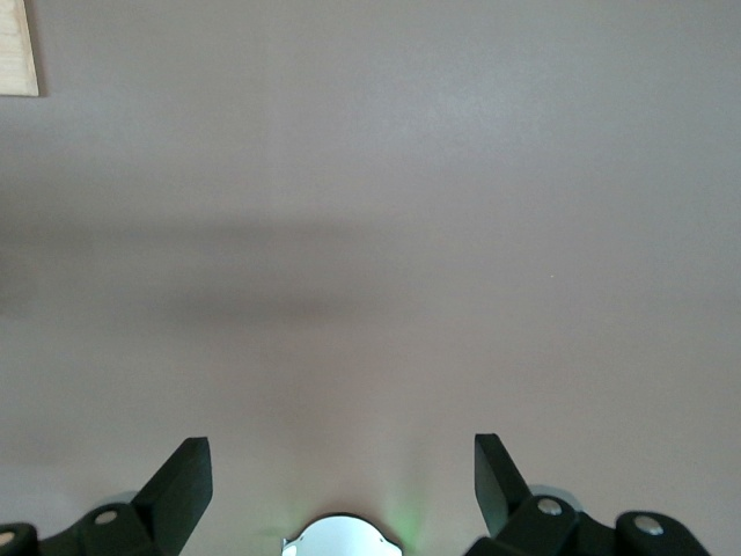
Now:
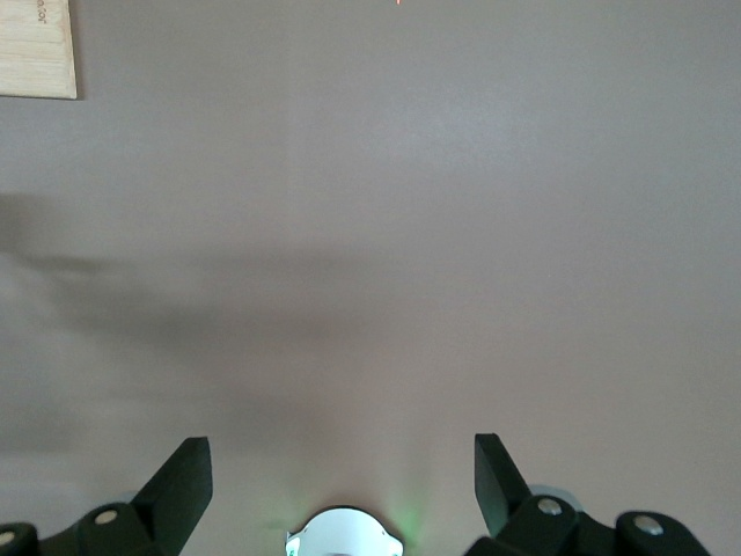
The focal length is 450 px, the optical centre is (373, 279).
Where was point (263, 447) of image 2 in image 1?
[256, 456]
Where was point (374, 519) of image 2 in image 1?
[372, 526]
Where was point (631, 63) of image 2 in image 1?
[641, 44]
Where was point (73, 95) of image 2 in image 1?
[34, 92]
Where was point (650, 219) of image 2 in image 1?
[659, 214]
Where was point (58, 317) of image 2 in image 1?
[36, 328]
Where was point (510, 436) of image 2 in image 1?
[510, 436]
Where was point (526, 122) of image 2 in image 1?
[526, 111]
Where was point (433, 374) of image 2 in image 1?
[430, 379]
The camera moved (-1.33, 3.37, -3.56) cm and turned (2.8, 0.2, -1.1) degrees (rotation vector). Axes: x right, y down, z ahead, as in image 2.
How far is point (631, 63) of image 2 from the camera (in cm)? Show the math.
Same point in image 1: (641, 44)
Lens distortion: small
With the camera's turn undone = (641, 44) rotated by (-2.8, -0.2, 1.1) degrees = (637, 77)
Disparity in y = 77 − 63 = 14 px
Pixels from centre = 77 − 279 = -202 px
Depth = (focal length × move down − pixels from centre × move ahead) / disparity = (450 × 3.37 − (-202) × (-3.56)) / 14 = (1516.5 − 719.12) / 14 = 797.38 / 14 = 57.0 cm
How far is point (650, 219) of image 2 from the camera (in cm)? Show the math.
Same point in image 1: (659, 214)
Lens distortion: small
With the camera's turn undone = (659, 214) rotated by (-2.8, -0.2, 1.1) degrees = (656, 242)
Disparity in y = 242 − 219 = 23 px
Pixels from centre = 242 − 279 = -37 px
Depth = (focal length × move down − pixels from centre × move ahead) / disparity = (450 × 3.37 − (-37) × (-3.56)) / 23 = (1516.5 − 131.72) / 23 = 1384.78 / 23 = 60.2 cm
